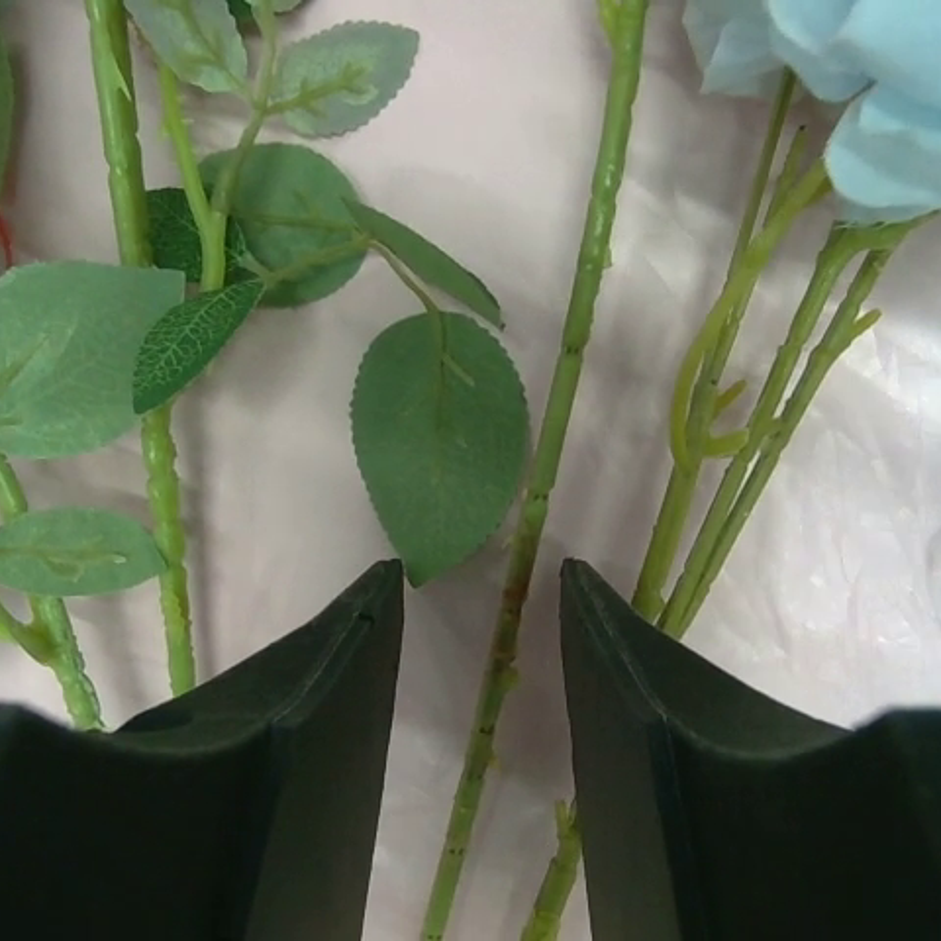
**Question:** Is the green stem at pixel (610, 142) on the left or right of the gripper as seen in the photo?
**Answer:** Right.

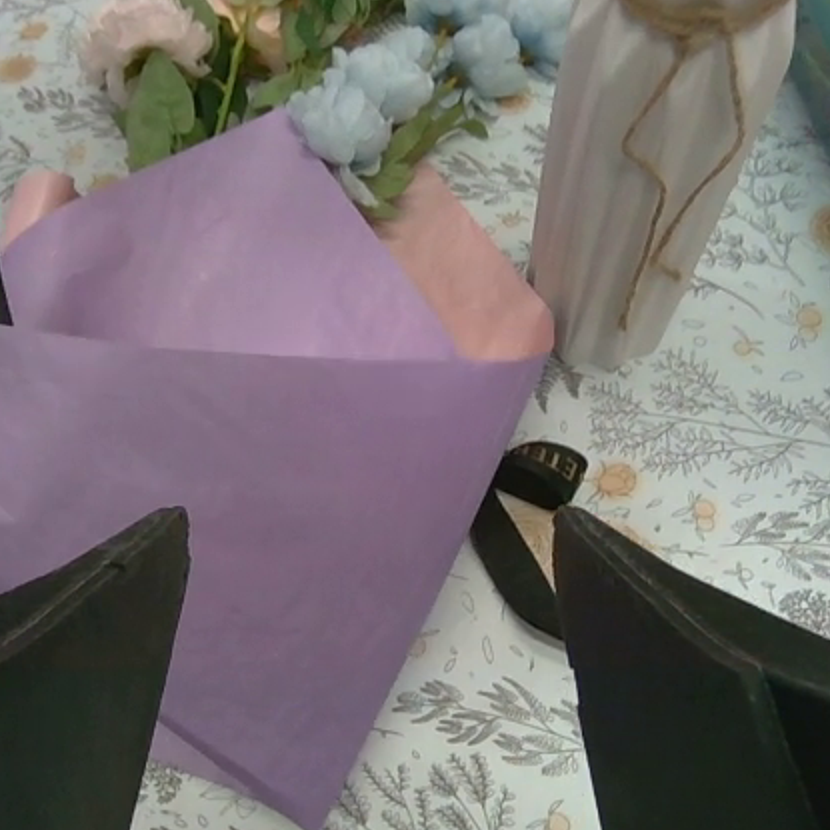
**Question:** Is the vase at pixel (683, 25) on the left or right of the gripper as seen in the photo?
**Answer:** Right.

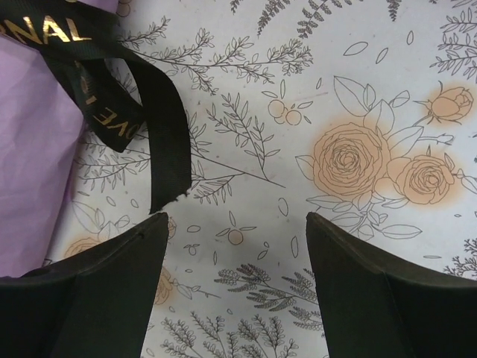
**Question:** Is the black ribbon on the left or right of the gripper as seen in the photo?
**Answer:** Left.

